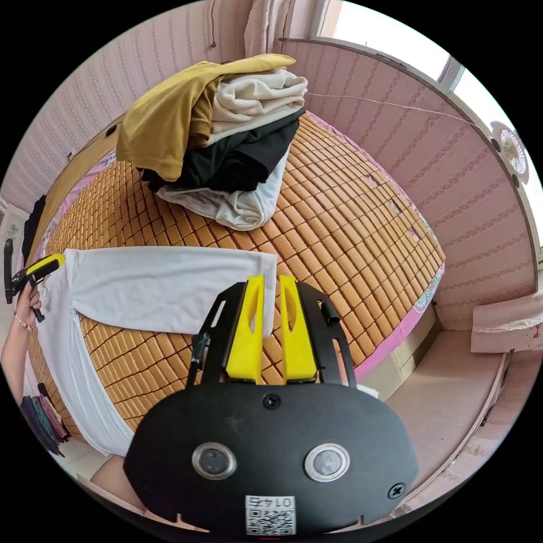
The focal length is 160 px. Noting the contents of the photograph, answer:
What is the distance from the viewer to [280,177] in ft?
0.924

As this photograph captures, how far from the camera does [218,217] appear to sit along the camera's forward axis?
9.64 inches

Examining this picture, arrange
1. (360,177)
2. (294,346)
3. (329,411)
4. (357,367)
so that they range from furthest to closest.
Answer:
1. (360,177)
2. (357,367)
3. (294,346)
4. (329,411)

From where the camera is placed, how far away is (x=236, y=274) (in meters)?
0.241

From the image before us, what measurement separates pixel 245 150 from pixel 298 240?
0.164 metres

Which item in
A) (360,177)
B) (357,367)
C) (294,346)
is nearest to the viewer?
(294,346)

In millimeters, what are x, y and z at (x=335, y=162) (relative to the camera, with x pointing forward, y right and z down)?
(321, 157, -290)

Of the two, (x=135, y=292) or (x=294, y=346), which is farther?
(x=135, y=292)

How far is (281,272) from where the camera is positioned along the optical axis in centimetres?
24.8

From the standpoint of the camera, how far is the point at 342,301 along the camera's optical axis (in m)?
0.242

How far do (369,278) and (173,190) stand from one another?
41.6cm

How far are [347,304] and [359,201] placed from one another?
22.4cm

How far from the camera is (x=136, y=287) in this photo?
0.224 m

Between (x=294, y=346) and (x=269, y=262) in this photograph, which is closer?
(x=294, y=346)

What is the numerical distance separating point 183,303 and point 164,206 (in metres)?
0.213

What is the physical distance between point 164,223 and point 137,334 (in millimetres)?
214

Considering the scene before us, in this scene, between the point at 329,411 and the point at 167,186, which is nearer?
the point at 329,411

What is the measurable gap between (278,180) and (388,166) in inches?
39.71

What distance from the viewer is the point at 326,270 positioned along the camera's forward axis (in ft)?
0.835

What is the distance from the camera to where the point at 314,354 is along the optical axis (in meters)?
0.065

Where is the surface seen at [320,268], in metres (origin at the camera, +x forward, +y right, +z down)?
(0.253, 0.078, -0.014)

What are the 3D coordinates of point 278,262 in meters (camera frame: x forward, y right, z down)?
(0.251, 0.009, -0.023)

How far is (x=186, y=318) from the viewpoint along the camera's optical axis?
0.222m
